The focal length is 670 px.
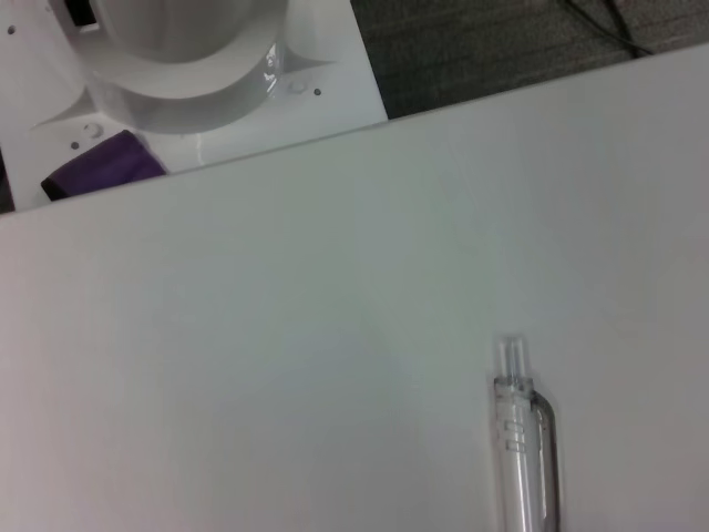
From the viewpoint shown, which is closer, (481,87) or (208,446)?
(208,446)

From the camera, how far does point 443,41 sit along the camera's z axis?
1.030 meters

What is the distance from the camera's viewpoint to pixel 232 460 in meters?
0.174

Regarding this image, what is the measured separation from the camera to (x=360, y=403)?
0.181 meters

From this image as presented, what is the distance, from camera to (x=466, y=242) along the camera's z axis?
19.5 cm

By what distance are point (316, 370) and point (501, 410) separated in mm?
52

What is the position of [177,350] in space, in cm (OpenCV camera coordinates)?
(-4.8, 2.2, 17.6)

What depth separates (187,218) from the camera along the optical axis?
0.600ft

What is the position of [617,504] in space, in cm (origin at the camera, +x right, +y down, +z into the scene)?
(7.1, 6.6, 18.7)

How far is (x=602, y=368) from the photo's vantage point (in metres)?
0.194

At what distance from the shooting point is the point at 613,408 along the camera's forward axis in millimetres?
192

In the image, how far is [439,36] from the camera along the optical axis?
103.1cm

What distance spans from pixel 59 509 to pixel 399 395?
0.293 feet

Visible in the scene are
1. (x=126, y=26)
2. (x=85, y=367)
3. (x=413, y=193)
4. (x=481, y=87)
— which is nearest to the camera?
(x=85, y=367)

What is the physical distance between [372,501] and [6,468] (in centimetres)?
9.1

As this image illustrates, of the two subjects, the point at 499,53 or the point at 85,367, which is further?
the point at 499,53

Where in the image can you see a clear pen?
(524, 454)

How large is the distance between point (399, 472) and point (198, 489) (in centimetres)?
5.2
